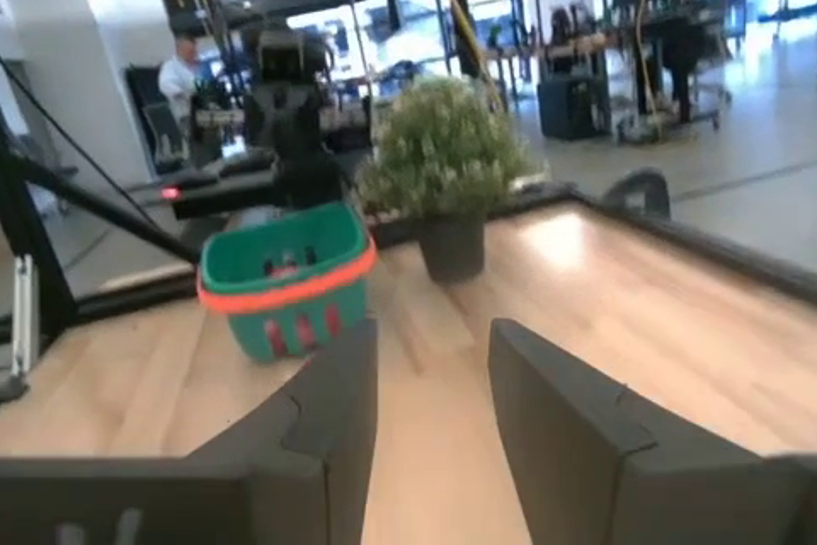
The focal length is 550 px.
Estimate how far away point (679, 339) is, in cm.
43.1
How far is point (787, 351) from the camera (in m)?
0.39
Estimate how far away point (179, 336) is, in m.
0.64
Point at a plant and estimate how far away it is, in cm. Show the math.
Pixel: (445, 169)
Edge pixels: (384, 121), (499, 204)
Apparent size = sqrt((499 - 384)^2 + (204 - 121)^2) = 142 px
Real size: about 14.4 cm
Distance from the camera = focal length * real size / apparent size = 550 * 14.4 / 142 = 55.8 cm
